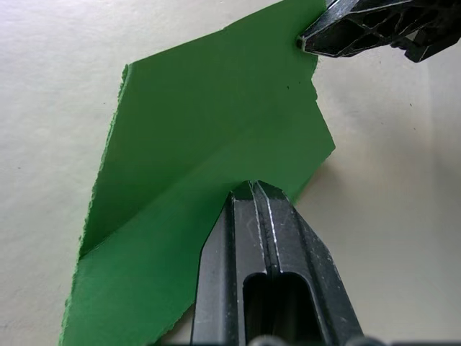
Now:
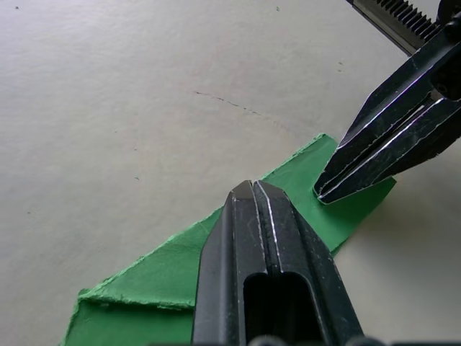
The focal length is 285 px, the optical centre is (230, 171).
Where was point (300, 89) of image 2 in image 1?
hidden
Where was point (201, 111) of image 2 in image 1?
hidden
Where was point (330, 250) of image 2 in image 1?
hidden
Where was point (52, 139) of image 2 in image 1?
[44, 104]
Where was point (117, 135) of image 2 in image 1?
[106, 106]
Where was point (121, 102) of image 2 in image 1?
[111, 76]
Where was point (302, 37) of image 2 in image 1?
hidden
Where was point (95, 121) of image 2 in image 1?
[86, 91]
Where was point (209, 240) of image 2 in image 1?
on the gripper
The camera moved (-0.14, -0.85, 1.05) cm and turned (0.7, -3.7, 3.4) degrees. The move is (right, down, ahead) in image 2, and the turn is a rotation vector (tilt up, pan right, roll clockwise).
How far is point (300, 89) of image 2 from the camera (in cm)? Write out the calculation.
Same point in image 1: hidden, so can't triangulate
Depth ~ 14.9 cm
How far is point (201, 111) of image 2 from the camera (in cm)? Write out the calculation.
Same point in image 1: hidden, so can't triangulate
Depth ~ 12.4 cm
